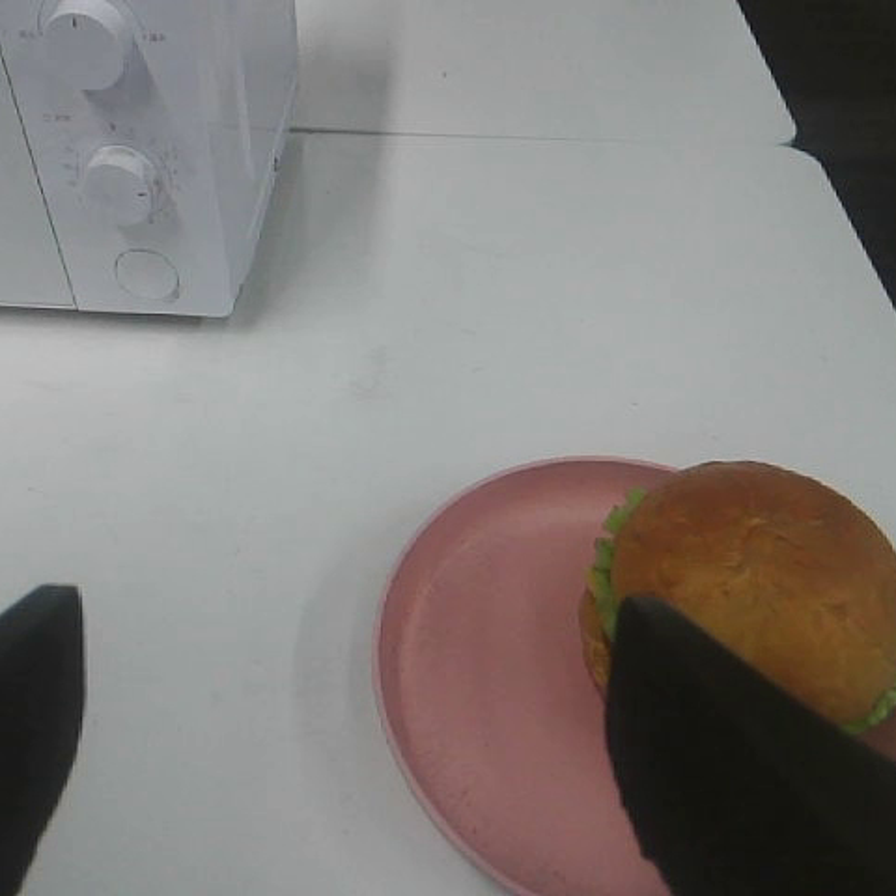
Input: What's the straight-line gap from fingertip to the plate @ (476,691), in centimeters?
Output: 28.1 cm.
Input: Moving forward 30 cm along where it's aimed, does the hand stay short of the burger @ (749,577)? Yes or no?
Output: No.
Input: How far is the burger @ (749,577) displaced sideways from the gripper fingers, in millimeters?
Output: Right 131 mm.
